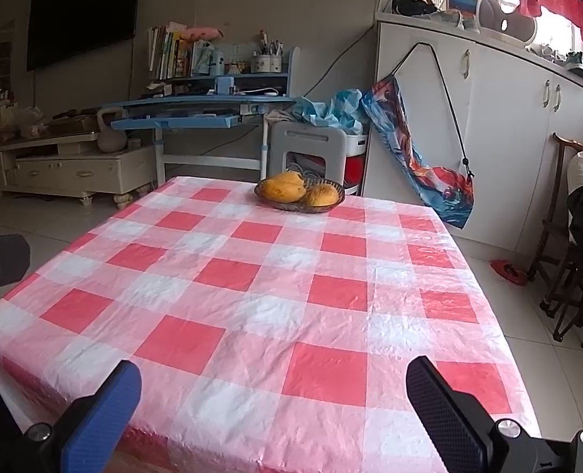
pixel <435, 15> camera depth: 1.085 m
measured depth of pixel <81, 458>: 0.054 m
pixel <24, 122> farther than pixel <526, 270> by: 0.346 m
pixel <416, 368> range from camera: 0.100 m
pixel <187, 225> camera range: 0.431 m
